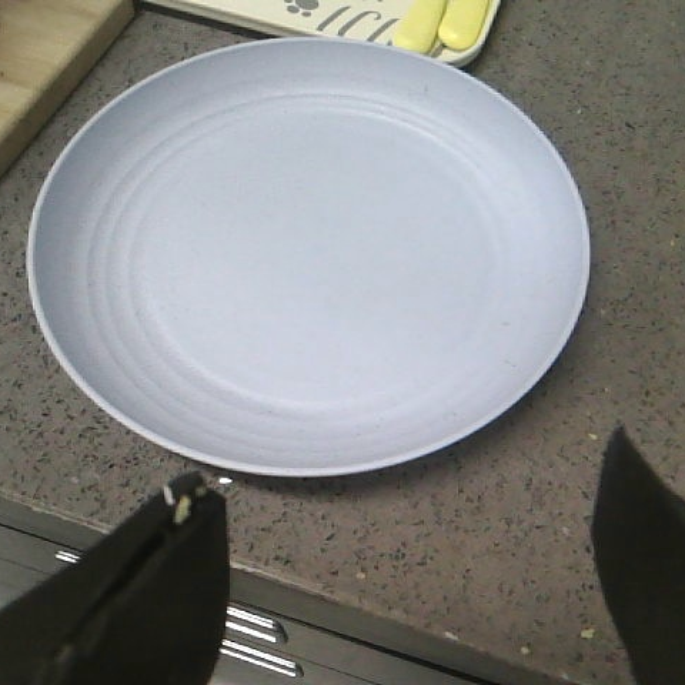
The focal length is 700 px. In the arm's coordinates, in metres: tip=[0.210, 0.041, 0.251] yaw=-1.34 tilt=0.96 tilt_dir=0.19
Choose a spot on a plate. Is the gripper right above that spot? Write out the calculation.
Plate: pixel (308, 256)
Spot straight below the gripper: (388, 665)
Gap right in the image ≈ -0.036 m
Gap up in the image ≈ 0.168 m
Image right, in the arm's axes = (cos(yaw), sin(yaw)) = (cos(-1.34), sin(-1.34)) = (0.229, -0.973)
Image up, in the arm's axes = (-sin(yaw), cos(yaw)) = (0.973, 0.229)
Move = gap right · image right + gap up · image up = -0.036 · (0.229, -0.973) + 0.168 · (0.973, 0.229) = (0.155, 0.074) m
Goal = tip + move = (0.210, 0.041) + (0.155, 0.074) = (0.365, 0.115) m
Length of the move = √(0.155² + 0.074²) = 0.172 m
Lined up (within 0.02 m)? 0.172 ≥ 0.02, so no
